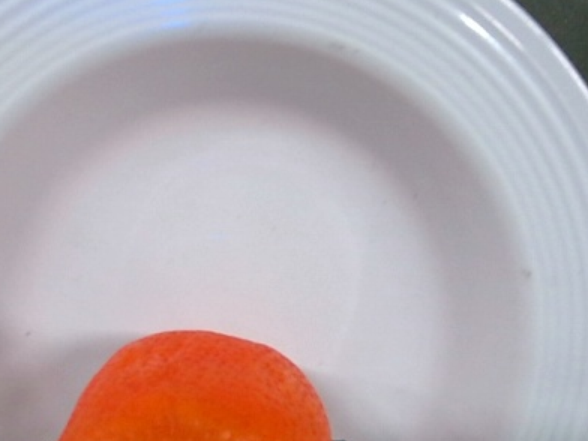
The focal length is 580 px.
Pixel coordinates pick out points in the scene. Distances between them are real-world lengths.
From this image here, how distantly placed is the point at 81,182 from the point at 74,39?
0.039m

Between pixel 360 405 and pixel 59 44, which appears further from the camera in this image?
pixel 360 405

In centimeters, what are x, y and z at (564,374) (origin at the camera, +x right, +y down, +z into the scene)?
(7.3, 4.2, 16.0)

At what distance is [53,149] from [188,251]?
0.156 feet

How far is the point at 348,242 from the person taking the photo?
175 millimetres

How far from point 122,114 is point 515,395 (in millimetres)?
134

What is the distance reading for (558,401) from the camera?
0.528ft

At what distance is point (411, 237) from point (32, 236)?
0.359 ft

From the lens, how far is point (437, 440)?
0.170m

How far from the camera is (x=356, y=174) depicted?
172 millimetres

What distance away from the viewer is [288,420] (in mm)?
116

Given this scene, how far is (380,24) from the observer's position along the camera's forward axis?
0.511 ft

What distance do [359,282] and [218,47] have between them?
7.8 cm

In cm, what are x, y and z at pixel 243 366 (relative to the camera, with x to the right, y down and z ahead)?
(-1.1, 3.2, 12.3)

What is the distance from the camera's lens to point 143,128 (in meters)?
0.164

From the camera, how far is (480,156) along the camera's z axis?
0.526 ft

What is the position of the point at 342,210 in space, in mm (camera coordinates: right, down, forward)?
(14, -3, 174)

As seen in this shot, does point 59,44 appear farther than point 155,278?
No

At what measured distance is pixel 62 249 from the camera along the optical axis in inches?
6.46

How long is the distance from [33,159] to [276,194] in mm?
69
